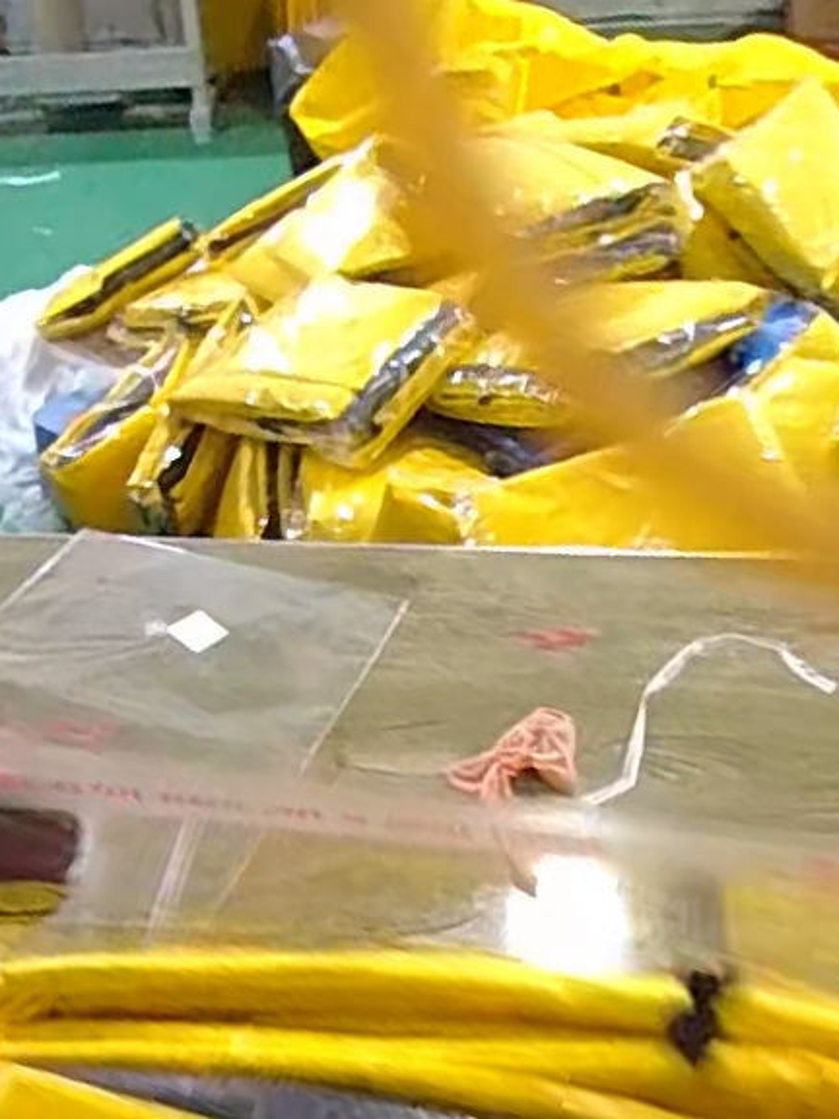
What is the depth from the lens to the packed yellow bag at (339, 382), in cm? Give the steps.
Edge pixels: (168, 405), (471, 324)
Physical size across the line of sight ≈ 38.5 cm
Size in the image = √((471 - 168)² + (405 - 324)²) = 314 px
Focal length ≈ 1110 px
Depth = focal length · physical size / size in the image = 1110 · 38.5 / 314 = 136.1 cm
